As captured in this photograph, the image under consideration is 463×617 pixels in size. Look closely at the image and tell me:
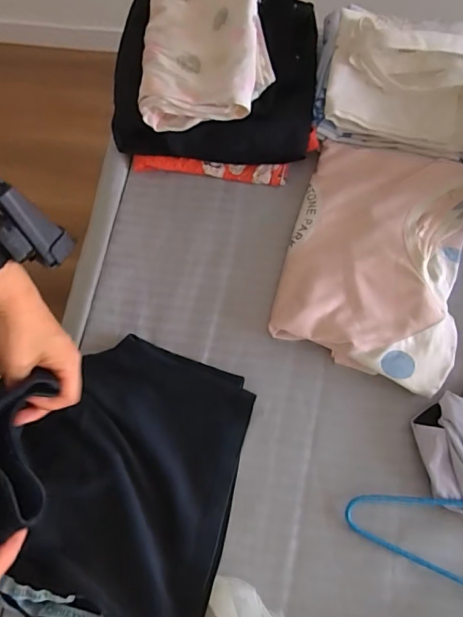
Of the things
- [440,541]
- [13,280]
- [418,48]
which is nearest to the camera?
[13,280]

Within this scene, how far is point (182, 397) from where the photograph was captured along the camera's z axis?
503mm

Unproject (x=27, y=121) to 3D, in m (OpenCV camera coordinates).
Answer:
(-0.613, -0.559, 1.387)

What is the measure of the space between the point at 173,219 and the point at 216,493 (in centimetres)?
35.3

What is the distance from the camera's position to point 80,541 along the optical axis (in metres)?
0.452

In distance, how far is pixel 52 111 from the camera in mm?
1416

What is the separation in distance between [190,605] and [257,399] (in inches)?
8.51

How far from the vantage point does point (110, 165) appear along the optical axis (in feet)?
2.074

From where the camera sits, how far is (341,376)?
0.521 m

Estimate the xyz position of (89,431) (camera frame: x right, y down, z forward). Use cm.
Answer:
(-15.9, 13.8, 49.6)

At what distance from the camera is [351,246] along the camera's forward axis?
0.537m

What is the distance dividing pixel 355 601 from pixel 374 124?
0.548m

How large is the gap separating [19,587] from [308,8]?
0.817m

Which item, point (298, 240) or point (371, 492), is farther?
point (298, 240)

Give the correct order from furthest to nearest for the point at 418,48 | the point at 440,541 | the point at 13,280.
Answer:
the point at 418,48 → the point at 440,541 → the point at 13,280

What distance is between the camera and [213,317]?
555 millimetres

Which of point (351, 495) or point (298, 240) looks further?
point (298, 240)

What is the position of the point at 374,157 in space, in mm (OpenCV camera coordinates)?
(190, -198, 594)

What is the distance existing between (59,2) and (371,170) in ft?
3.258

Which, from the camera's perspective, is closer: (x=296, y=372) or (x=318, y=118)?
(x=296, y=372)

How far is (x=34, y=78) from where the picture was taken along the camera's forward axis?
1460 mm

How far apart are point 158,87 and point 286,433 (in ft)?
1.473

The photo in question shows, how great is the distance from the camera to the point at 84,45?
1444 millimetres
